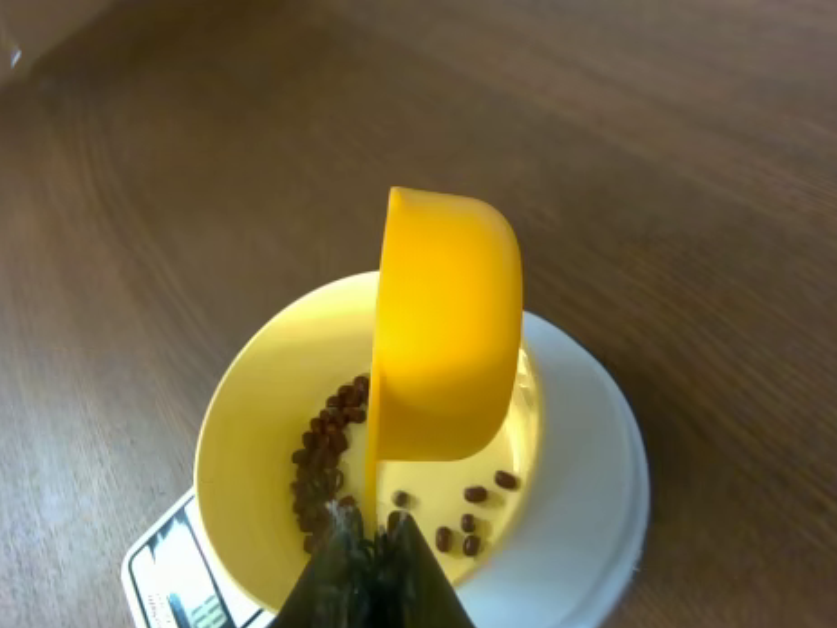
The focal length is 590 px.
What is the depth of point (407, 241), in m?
0.12
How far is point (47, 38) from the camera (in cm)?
74.9
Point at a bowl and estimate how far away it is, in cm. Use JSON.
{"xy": [304, 355], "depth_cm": 23.5}
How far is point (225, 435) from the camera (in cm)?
21.4
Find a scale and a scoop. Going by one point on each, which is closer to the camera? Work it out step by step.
Scale: at (541, 594), depth ≈ 18.6 cm
Scoop: at (449, 310), depth ≈ 11.5 cm
Compare the depths: 11.5 < 18.6
Closer: scoop
